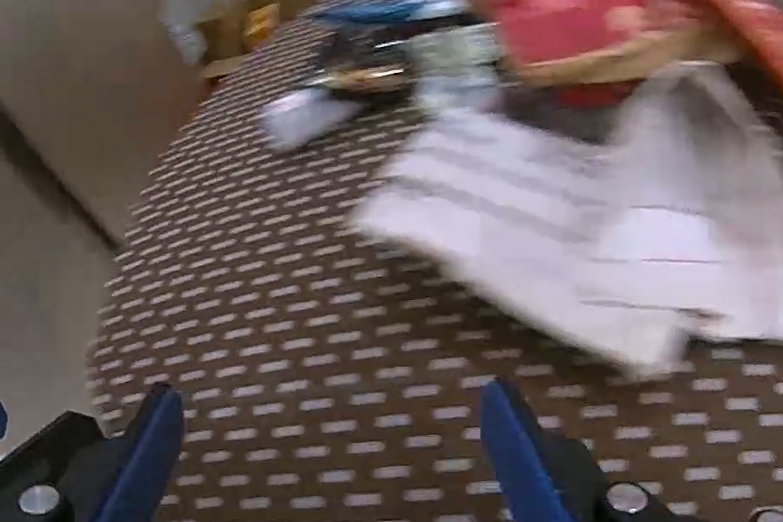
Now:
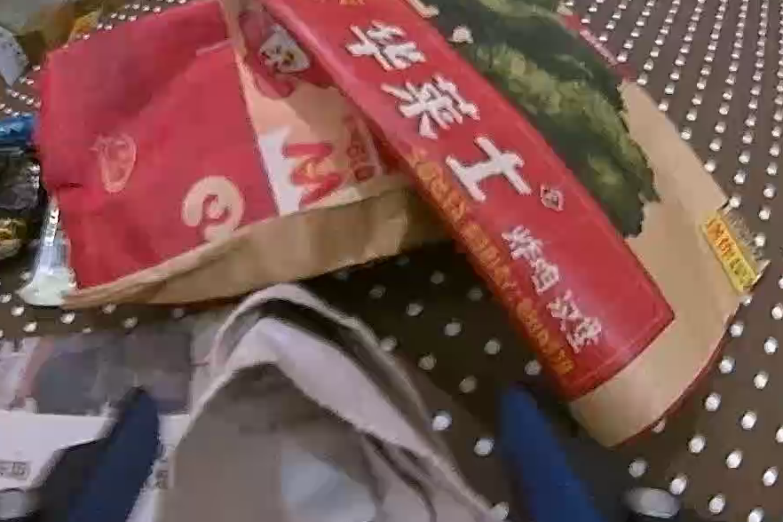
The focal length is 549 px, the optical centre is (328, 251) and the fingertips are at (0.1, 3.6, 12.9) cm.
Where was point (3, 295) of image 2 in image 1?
[384, 122]
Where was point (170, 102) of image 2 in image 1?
out of view
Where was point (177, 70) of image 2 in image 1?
out of view
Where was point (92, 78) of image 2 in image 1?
out of view
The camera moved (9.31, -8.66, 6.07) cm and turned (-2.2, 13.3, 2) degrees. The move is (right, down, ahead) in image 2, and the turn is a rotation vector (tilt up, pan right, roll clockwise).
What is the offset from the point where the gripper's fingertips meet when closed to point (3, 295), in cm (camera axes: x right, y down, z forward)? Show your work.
Same point in image 1: (384, 122)
Lens distortion: too large to triangulate
Estimated depth ≈ 18.0 cm
Right of the camera ≈ -12.2 cm
Down from the camera ≈ 1.7 cm
Offset = (right, down, depth) - fingertips = (-12.2, 1.7, 18.0) - (0.1, 3.6, 12.9) = (-12.3, -1.9, 5.1) cm
Between the fingers? no
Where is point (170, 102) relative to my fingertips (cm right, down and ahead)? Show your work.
Same point in image 1: out of view, so can't triangulate
Estimated depth ≈ 14.0 cm
Right of the camera ≈ -4.3 cm
Down from the camera ≈ -4.0 cm
Offset = (right, down, depth) - fingertips = (-4.3, -4.0, 14.0) - (0.1, 3.6, 12.9) = (-4.4, -7.6, 1.1) cm
Between the fingers? no
